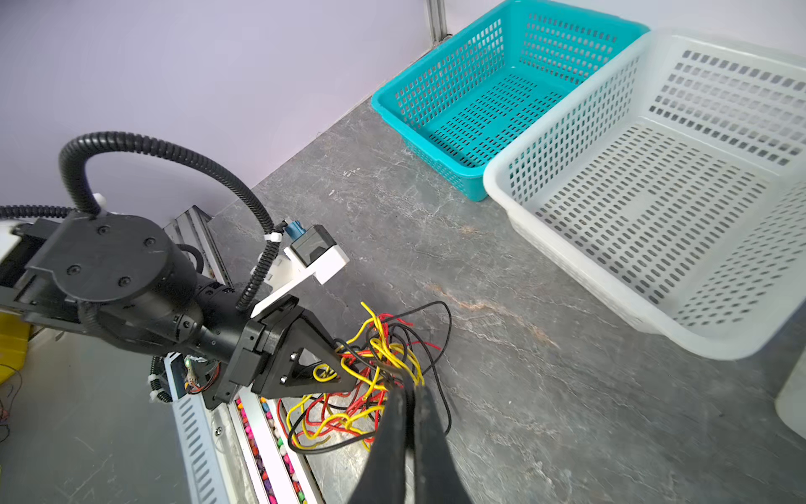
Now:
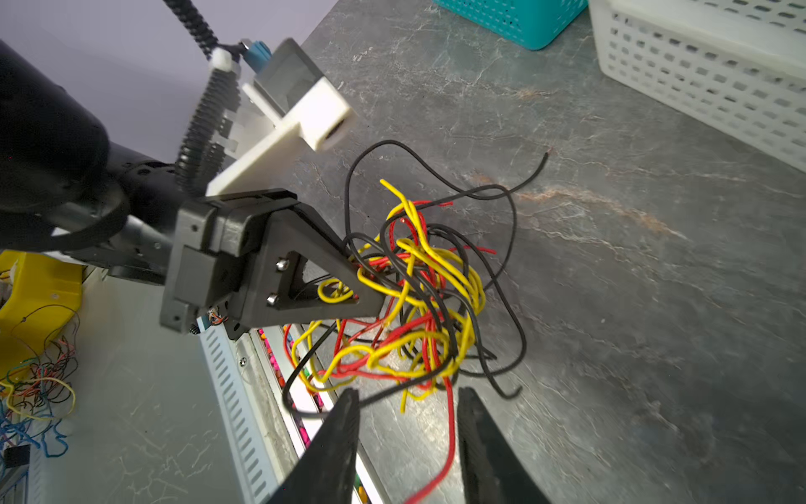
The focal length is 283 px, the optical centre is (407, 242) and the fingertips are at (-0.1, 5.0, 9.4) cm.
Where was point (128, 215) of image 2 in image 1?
[202, 325]
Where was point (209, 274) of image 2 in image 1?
[255, 366]
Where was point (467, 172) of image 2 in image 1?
[425, 281]
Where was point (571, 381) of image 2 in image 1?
[489, 447]
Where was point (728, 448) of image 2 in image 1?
[578, 494]
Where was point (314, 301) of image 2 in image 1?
[309, 380]
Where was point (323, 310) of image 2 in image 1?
[316, 386]
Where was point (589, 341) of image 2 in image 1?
[501, 417]
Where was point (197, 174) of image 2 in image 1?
[251, 301]
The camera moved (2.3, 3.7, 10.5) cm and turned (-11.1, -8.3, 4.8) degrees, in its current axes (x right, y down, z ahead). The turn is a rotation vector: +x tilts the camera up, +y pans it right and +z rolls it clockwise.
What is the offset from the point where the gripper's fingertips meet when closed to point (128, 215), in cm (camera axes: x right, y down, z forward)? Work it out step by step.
In image 1: (202, 325)
Lens distortion: small
Without the rotation = (202, 325) rotated by (11.1, 8.3, -4.8) degrees = (270, 277)
Shift in x = 270 − 128 = 142 px
Pixels from centre = 270 − 407 = -137 px
Depth = (focal length × move right − pixels from centre × move ahead) ÷ shift = (283 × 2.3 − (-137) × 10.5) ÷ 142 = (650.9 − (-1438.5)) ÷ 142 = 2089.4 ÷ 142 = 14.7 cm
Right of the camera = (x − centre x) × depth ÷ focal length = (128 − 407) × 14.7 ÷ 283 = -14.5 cm
Down from the camera = (y − centre y) × depth ÷ focal length = (215 − 242) × 14.7 ÷ 283 = -1.4 cm
Offset = (right, down, depth) − fingertips = (-14.5, -1.4, 14.7) − (-0.1, 5.0, 9.4) = (-14.4, -6.4, 5.3) cm
Between the fingers? no
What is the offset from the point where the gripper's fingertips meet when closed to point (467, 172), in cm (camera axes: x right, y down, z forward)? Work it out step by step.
In image 1: (425, 281)
Lens distortion: small, but non-square pixels can throw off triangulation
Depth by eye ≈ 29.5 cm
Right of the camera ≈ 6.3 cm
Down from the camera ≈ -6.7 cm
Offset = (right, down, depth) − fingertips = (6.3, -6.7, 29.5) − (-0.1, 5.0, 9.4) = (6.4, -11.7, 20.1) cm
Between the fingers? no
